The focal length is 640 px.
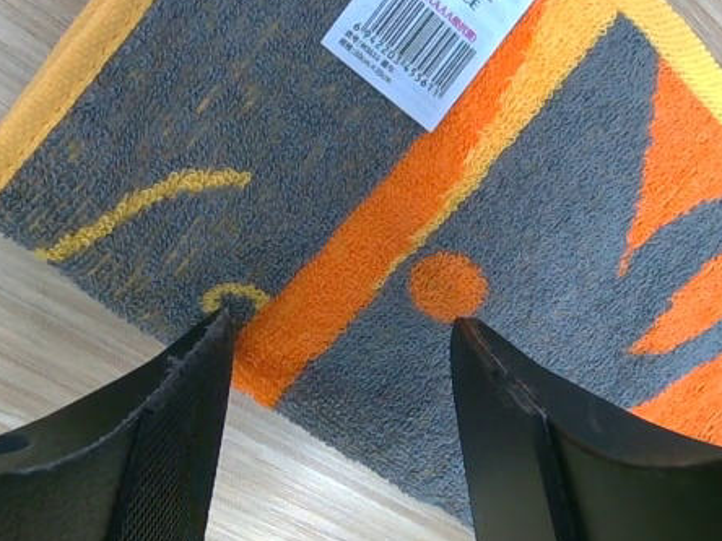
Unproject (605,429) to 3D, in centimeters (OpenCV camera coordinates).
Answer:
(3.1, 2.0, 8.2)

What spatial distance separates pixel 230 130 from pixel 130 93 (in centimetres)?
2.1

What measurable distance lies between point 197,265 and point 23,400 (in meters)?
0.054

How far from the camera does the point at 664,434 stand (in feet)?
0.265

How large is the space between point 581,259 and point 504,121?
41 millimetres

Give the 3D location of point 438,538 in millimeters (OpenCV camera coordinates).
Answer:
(22, 78, 187)

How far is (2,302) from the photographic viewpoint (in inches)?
5.63

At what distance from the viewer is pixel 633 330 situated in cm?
17.1

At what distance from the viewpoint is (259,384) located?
0.158 meters

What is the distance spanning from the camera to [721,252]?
0.168m

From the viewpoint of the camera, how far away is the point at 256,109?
0.136 meters

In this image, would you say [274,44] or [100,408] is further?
[274,44]

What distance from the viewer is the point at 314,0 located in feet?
0.432

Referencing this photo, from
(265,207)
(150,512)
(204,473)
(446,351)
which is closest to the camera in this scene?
(150,512)

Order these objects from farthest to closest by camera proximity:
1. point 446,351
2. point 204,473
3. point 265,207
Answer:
point 446,351
point 265,207
point 204,473

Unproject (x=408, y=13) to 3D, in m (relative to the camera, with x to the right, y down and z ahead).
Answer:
(0.010, -0.055, 0.136)

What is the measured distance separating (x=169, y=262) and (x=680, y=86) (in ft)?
0.421

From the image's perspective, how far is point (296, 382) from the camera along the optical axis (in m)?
0.159

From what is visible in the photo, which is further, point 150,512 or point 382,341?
point 382,341

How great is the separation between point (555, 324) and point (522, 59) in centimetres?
6.7

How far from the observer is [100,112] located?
0.130 meters

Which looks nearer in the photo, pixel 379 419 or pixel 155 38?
pixel 155 38
